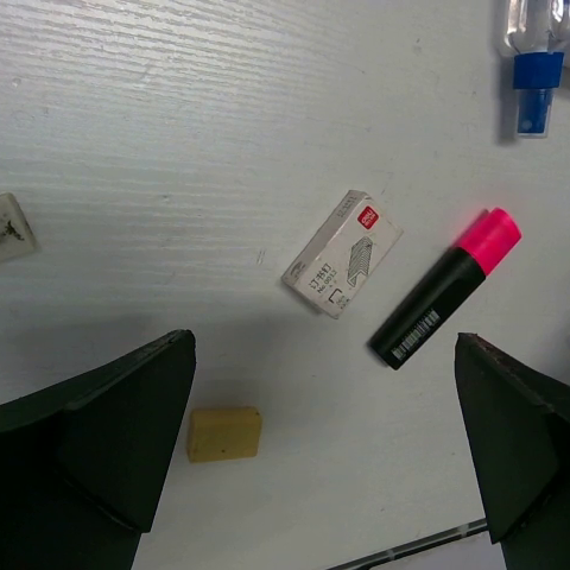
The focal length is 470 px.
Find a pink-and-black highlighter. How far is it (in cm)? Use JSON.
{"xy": [481, 248], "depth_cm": 25.4}
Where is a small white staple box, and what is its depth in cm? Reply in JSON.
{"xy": [349, 246], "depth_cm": 21.5}
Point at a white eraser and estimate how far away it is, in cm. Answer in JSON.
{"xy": [0, 236], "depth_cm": 15.7}
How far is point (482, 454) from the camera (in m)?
0.120
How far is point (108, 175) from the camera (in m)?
0.175
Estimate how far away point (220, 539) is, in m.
0.249
